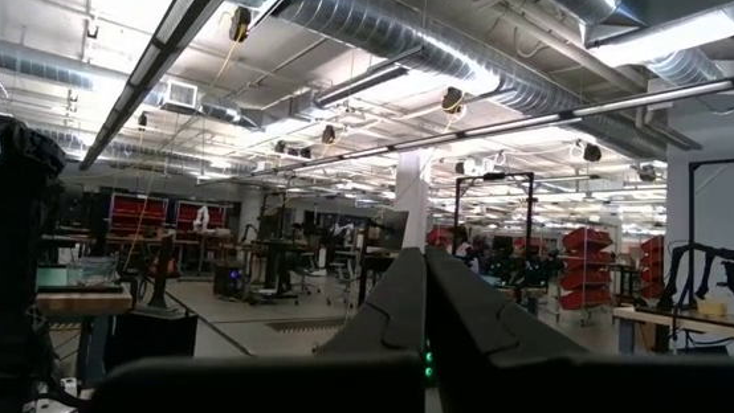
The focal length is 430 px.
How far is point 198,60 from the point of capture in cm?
417.8

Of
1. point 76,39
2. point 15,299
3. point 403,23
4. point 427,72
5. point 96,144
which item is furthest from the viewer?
point 96,144

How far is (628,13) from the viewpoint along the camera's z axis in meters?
2.444

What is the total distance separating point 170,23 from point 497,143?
11.979ft

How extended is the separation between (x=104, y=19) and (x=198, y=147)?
189.6 centimetres

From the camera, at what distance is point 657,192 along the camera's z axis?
4.709 m

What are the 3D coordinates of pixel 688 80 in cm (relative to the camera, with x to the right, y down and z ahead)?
(235.3, -92.5, 305.7)

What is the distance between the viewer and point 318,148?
539.3 centimetres

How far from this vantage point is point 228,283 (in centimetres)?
522.3

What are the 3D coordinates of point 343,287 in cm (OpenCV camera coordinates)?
(-27.9, 99.2, 526.1)

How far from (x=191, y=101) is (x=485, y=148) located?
334.1cm

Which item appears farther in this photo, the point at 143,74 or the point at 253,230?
the point at 253,230

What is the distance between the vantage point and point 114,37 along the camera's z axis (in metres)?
3.798

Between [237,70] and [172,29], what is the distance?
5.028 ft

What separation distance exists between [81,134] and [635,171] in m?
6.337

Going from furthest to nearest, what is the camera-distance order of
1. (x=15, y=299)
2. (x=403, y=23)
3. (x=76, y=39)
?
(x=76, y=39) > (x=403, y=23) > (x=15, y=299)

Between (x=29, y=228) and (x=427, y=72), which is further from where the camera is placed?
(x=427, y=72)

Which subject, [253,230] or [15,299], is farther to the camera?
[253,230]

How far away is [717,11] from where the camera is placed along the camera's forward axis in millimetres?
2247

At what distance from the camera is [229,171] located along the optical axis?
5.348m

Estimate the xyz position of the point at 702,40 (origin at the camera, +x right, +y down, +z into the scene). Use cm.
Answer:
(201.5, -99.6, 249.9)

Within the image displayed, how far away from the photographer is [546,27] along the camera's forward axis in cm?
303.1

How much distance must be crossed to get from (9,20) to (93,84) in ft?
2.389
